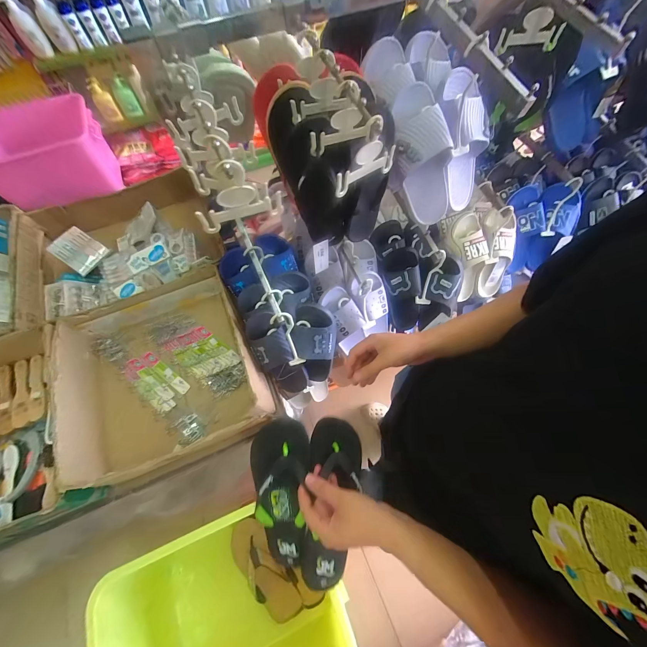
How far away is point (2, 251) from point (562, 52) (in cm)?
149.8

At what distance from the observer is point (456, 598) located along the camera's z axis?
12.91 inches

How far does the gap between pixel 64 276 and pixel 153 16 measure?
1525 mm

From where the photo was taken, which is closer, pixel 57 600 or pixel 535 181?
pixel 535 181

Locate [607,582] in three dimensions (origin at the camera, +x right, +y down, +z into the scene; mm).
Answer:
(176, 161, 179)

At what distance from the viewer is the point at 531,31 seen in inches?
20.45

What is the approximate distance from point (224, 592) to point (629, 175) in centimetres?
173.1

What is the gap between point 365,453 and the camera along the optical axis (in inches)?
53.99

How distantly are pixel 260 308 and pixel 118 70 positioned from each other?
170.9 centimetres

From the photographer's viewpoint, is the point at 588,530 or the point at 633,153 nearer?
the point at 588,530

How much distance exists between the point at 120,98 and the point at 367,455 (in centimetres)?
229.4

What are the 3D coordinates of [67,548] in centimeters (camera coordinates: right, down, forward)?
(-99.0, 87.0, 112.1)

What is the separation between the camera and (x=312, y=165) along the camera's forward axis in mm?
480

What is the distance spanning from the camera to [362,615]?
1.088 meters

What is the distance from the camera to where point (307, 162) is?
47.6cm

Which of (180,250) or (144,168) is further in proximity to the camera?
(144,168)

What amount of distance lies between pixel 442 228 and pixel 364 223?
334 mm

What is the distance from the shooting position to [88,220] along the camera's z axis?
40.36 inches

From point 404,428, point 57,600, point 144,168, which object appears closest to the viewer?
point 404,428

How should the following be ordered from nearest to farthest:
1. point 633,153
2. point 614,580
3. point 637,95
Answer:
point 614,580 < point 637,95 < point 633,153

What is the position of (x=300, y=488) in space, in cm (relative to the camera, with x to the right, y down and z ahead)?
(-3.5, 25.0, 43.9)

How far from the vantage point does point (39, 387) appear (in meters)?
0.765

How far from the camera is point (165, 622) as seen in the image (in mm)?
740
